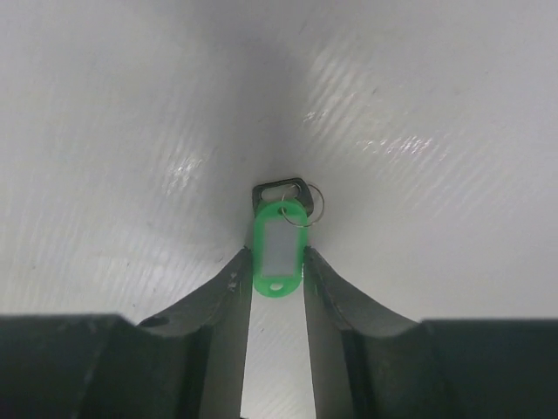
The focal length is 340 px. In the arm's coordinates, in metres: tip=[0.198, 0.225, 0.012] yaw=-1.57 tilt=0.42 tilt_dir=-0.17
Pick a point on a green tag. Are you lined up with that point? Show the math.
Green tag: at (280, 243)
Where the gripper would land: (276, 254)
Gap right in the picture ≈ 0.001 m
Gap up in the picture ≈ 0.008 m
Picture right, in the arm's axes = (cos(yaw), sin(yaw)) = (cos(-1.57), sin(-1.57)) = (0.001, -1.000)
Picture up, in the arm's axes = (-sin(yaw), cos(yaw)) = (1.000, 0.001)
Move = gap right * picture right + gap up * picture up = 0.001 * (0.001, -1.000) + 0.008 * (1.000, 0.001) = (0.008, -0.001) m
Goal = tip + move = (0.198, 0.225) + (0.008, -0.001) = (0.206, 0.224) m
Distance to move = sqrt(0.008^2 + (-0.001)^2) = 0.008 m
Lined up (within 0.02 m)? 0.008 < 0.02, so yes
